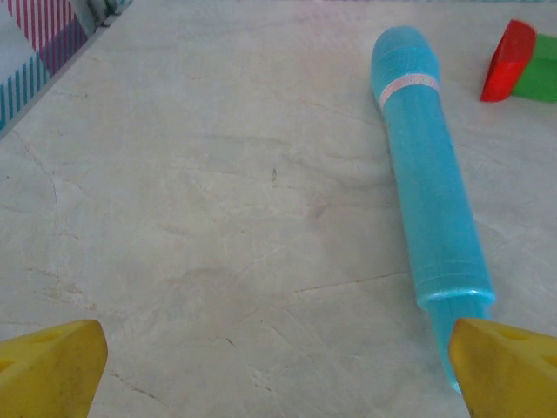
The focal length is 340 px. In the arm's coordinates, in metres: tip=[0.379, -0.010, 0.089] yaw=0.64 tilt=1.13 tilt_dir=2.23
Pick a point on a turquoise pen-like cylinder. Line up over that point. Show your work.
Turquoise pen-like cylinder: at (431, 199)
Where the gripper would land: (283, 393)
Gap right in the picture: about 0.077 m
Gap up in the picture: about 0.078 m
Picture right, in the arm's axes = (cos(yaw), sin(yaw)) = (cos(0.64), sin(0.64)) = (0.802, 0.597)
Picture up, in the arm's axes = (-sin(yaw), cos(yaw)) = (-0.597, 0.802)
Move = gap right * picture right + gap up * picture up = 0.077 * (0.802, 0.597) + 0.078 * (-0.597, 0.802) = (0.015, 0.109) m
Target = tip + move = (0.379, -0.010) + (0.015, 0.109) = (0.394, 0.099) m
Length of the move = sqrt(0.015^2 + 0.109^2) = 0.110 m
Already lined up (within 0.02 m)? 0.110 >= 0.02, so no
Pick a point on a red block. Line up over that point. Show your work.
Red block: at (510, 61)
Where the gripper would land: (283, 393)
Gap right in the picture: about 0.160 m
Gap up in the picture: about 0.190 m
Picture right, in the arm's axes = (cos(yaw), sin(yaw)) = (cos(0.64), sin(0.64)) = (0.802, 0.597)
Picture up, in the arm's axes = (-sin(yaw), cos(yaw)) = (-0.597, 0.802)
Move = gap right * picture right + gap up * picture up = 0.160 * (0.802, 0.597) + 0.190 * (-0.597, 0.802) = (0.015, 0.248) m
Target = tip + move = (0.379, -0.010) + (0.015, 0.248) = (0.394, 0.238) m
Length of the move = sqrt(0.015^2 + 0.248^2) = 0.248 m
Already lined up (within 0.02 m)? 0.248 >= 0.02, so no
